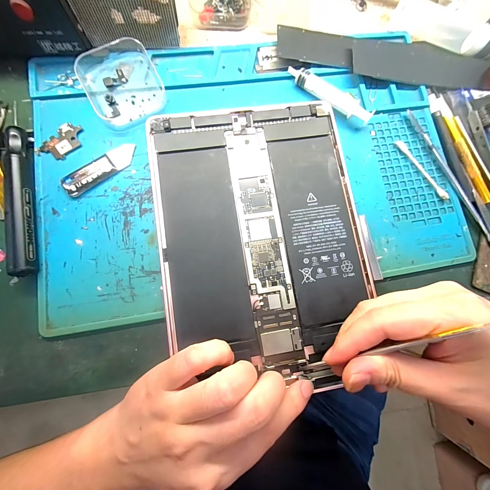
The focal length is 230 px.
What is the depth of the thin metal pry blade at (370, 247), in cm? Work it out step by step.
Edges: (360, 215), (379, 280)
True span parallel to the image plane ≈ 5.9 cm
Apparent span = √((379 − 360)² + (280 − 215)²) = 68 px
Depth = focal length × true span ÷ apparent span = 230 × 5.9 ÷ 68 = 20.0 cm
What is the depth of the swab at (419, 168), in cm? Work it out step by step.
Edges: (396, 140), (447, 200)
True span parallel to the image plane ≈ 7.6 cm
Apparent span = √((447 − 396)² + (200 − 140)²) = 79 px
Depth = focal length × true span ÷ apparent span = 230 × 7.6 ÷ 79 = 22.1 cm
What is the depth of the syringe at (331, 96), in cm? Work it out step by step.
Edges: (289, 66), (369, 121)
True span parallel to the image plane ≈ 9.2 cm
Apparent span = √((369 − 289)² + (121 − 66)²) = 97 px
Depth = focal length × true span ÷ apparent span = 230 × 9.2 ÷ 97 = 21.8 cm
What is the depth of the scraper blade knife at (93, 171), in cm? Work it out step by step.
Edges: (63, 189), (135, 147)
True span parallel to the image plane ≈ 7.2 cm
Apparent span = √((135 − 63)² + (189 − 147)²) = 83 px
Depth = focal length × true span ÷ apparent span = 230 × 7.2 ÷ 83 = 20.0 cm
